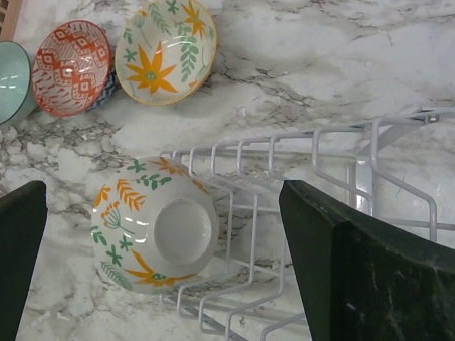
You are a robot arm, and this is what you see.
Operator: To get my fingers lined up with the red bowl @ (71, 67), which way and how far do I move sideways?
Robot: 13.2cm to the left
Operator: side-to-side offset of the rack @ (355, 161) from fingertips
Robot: 17.4cm to the right
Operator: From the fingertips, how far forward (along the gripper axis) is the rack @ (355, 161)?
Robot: 13.7cm
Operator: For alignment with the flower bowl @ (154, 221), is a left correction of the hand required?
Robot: Yes
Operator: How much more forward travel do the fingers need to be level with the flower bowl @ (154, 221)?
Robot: 6.3cm
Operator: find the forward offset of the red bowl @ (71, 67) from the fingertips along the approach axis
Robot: 32.0cm
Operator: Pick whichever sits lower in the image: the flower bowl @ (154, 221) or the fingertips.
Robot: The flower bowl @ (154, 221)
